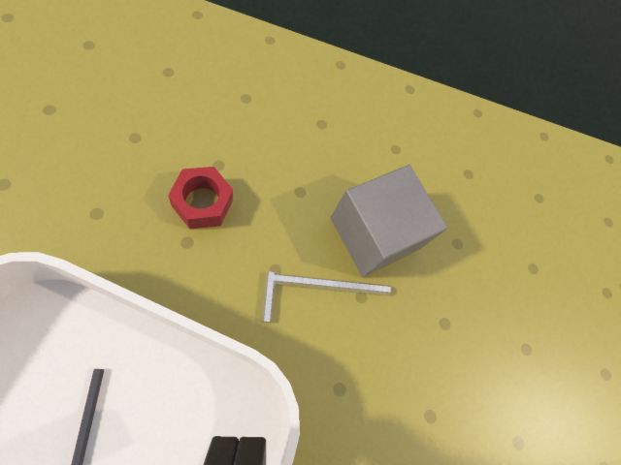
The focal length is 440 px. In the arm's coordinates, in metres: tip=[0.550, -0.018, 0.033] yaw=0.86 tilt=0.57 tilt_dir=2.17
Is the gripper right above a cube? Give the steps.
Cube: pixel (386, 220)
Going straight down, the gripper lands at: (237, 437)
Gap right in the picture ~ 0.058 m
Gap up in the picture ~ 0.090 m
Picture right, in the arm's axes = (cos(yaw), sin(yaw)) = (cos(0.86), sin(0.86)) = (0.652, 0.758)
Picture up, in the arm's axes = (-sin(yaw), cos(yaw)) = (-0.758, 0.652)
Move = gap right * picture right + gap up * picture up = 0.058 * (0.652, 0.758) + 0.090 * (-0.758, 0.652) = (-0.030, 0.103) m
New position = tip + move = (0.550, -0.018) + (-0.030, 0.103) = (0.520, 0.085) m
Distance to move = sqrt((-0.030)**2 + 0.103**2) = 0.107 m
Lined up (within 0.02 m)? 0.107 >= 0.02, so no
